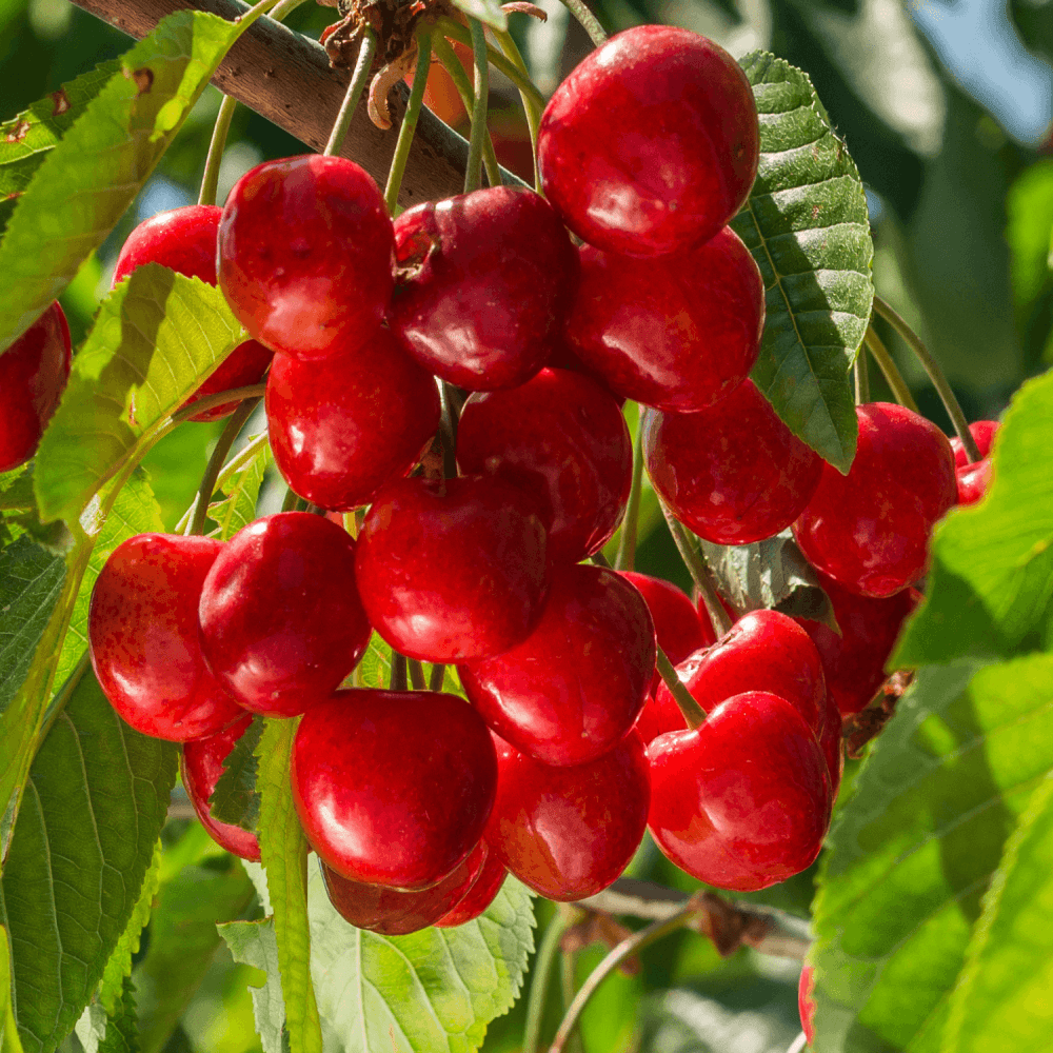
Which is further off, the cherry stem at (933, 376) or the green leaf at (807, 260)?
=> The cherry stem.
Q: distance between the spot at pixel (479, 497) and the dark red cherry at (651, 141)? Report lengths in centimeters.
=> Around 3.8 cm.
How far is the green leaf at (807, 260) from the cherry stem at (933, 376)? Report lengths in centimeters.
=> Around 5.2 cm.
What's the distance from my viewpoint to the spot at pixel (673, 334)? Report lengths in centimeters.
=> Around 18.1 cm.
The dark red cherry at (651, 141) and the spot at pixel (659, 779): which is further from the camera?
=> The spot at pixel (659, 779).
